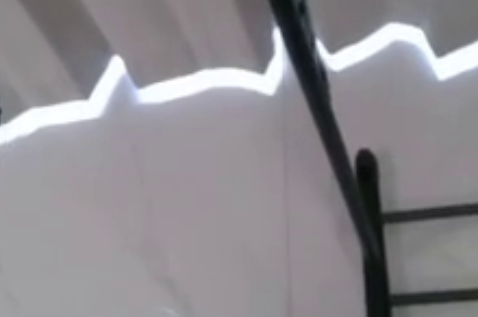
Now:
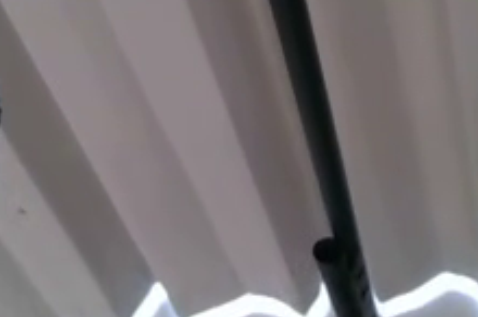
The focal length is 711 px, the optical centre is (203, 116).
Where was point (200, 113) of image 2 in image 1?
out of view
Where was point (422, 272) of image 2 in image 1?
[369, 24]
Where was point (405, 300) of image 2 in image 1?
[352, 52]
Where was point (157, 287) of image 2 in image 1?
[116, 60]
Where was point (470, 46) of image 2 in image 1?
out of view
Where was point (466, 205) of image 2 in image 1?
out of view
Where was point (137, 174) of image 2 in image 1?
out of view
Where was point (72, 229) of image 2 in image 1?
[28, 3]
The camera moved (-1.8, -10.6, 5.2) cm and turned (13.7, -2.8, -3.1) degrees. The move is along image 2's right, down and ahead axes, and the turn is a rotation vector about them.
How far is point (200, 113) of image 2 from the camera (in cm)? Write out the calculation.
In image 1: out of view, so can't triangulate
Depth by eye: about 104.2 cm
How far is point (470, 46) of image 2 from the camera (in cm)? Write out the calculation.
In image 1: out of view, so can't triangulate
Depth by eye: about 92.4 cm
